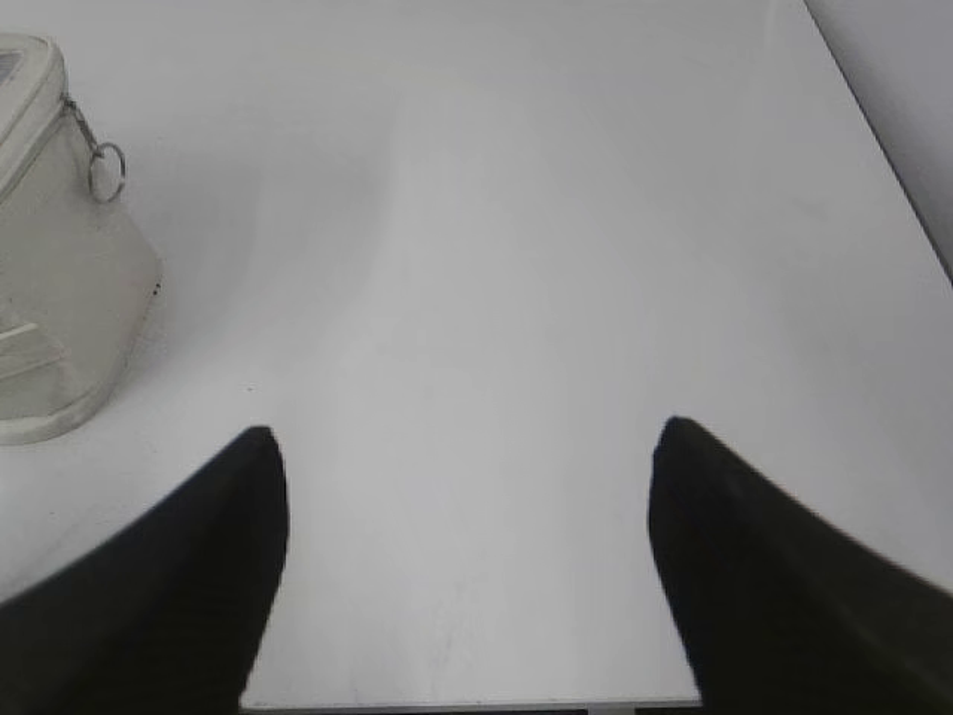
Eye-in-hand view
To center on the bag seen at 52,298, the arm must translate left.
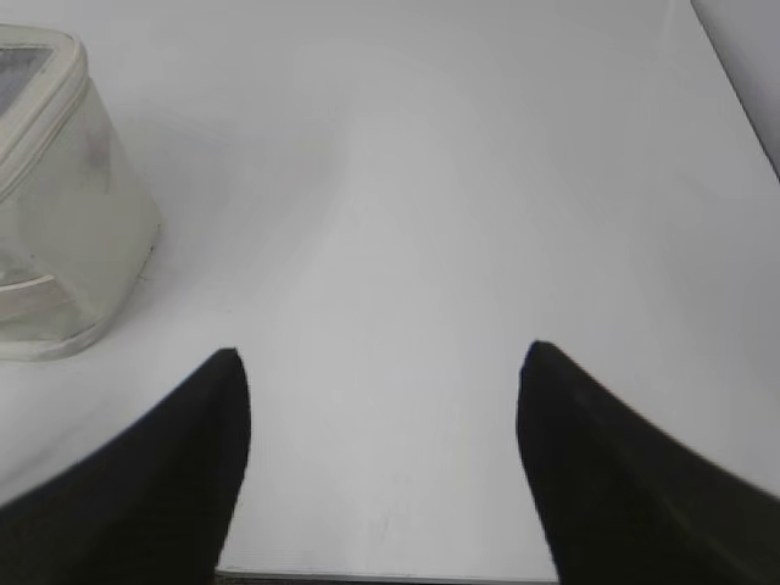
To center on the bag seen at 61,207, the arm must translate left.
